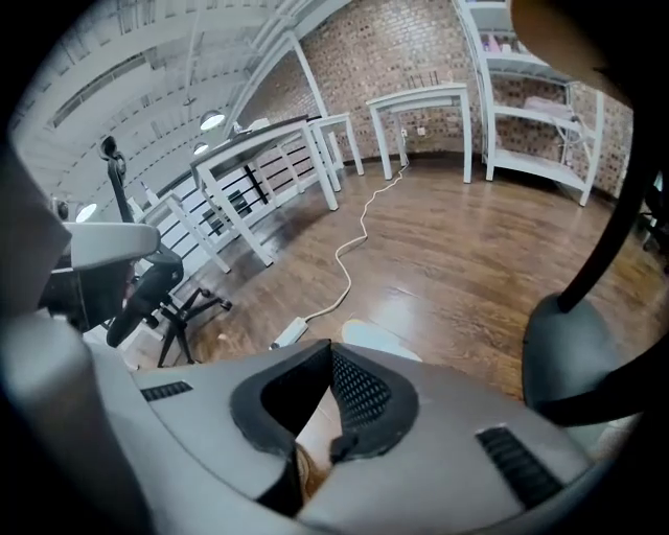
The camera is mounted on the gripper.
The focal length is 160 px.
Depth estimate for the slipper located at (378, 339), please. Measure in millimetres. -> Estimated at 495 millimetres.
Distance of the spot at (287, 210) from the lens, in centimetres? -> It's 180.1 centimetres away.
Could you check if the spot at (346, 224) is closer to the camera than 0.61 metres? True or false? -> false
